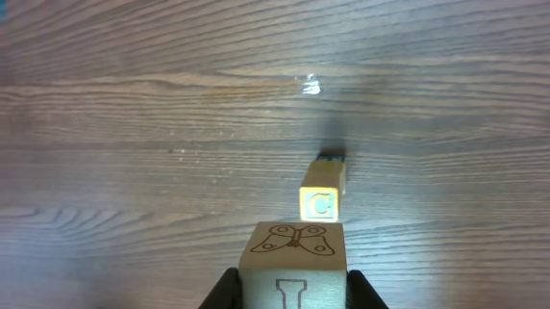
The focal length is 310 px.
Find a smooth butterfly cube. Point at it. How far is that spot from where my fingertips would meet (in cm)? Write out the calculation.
Where the fingertips would meet: at (304, 286), depth ≈ 9.5 cm
Smooth butterfly cube: at (293, 258), depth ≈ 8.6 cm
Forward = object depth − fingertip depth = 8.6 − 9.5 = -0.9 cm
Right of the fingertips ≈ -0.3 cm
Down from the fingertips ≈ -1.1 cm
Distance = √(forward² + right² + down²) = √((-0.9)² + (-0.3)² + (-1.1)²) = 1.5 cm
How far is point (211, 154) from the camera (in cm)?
34.8
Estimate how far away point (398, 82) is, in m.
0.286
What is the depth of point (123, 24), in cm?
31.6
